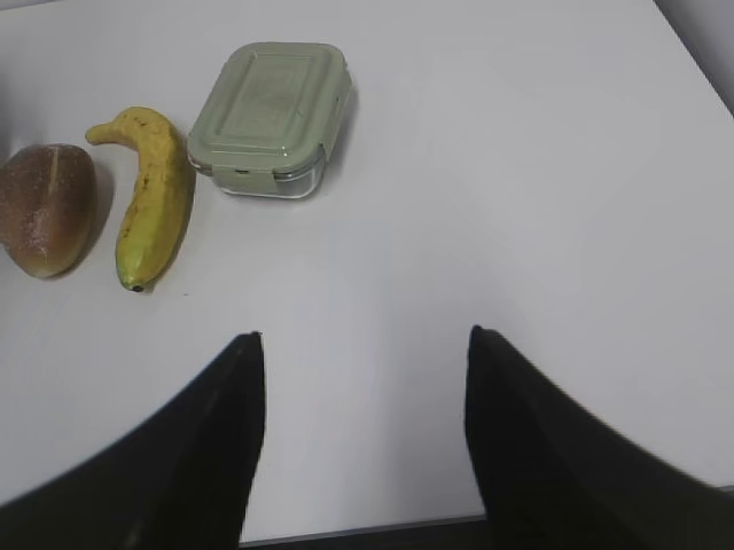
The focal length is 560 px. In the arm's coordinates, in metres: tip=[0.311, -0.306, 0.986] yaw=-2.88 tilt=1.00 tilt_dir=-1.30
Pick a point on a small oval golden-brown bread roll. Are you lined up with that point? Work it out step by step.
Small oval golden-brown bread roll: pixel (45, 207)
Spot straight below the gripper: (369, 523)
Error right in the picture ≈ -0.226 m
Error up in the picture ≈ 0.207 m
Picture right, in the arm's axes = (cos(yaw), sin(yaw)) = (cos(-2.88), sin(-2.88)) = (-0.966, -0.259)
Picture up, in the arm's axes = (-sin(yaw), cos(yaw)) = (0.259, -0.966)
Move = error right × picture right + error up × picture up = -0.226 × (-0.966, -0.259) + 0.207 × (0.259, -0.966) = (0.272, -0.141) m
New position = tip + move = (0.311, -0.306) + (0.272, -0.141) = (0.583, -0.447) m
Length of the move = √(0.272² + (-0.141)²) = 0.306 m
Lined up (within 0.02 m)? 0.306 ≥ 0.02, so no
